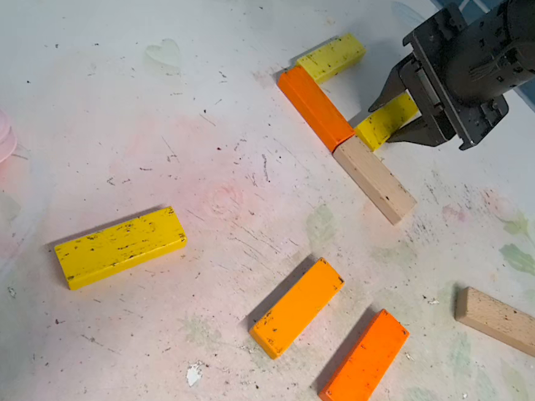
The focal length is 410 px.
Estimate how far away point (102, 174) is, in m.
0.329
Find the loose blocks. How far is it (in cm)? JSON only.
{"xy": [119, 247], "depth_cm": 29.9}
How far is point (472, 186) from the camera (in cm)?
44.6
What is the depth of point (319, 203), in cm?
37.7
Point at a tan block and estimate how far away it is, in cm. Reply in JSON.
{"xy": [374, 181], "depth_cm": 38.5}
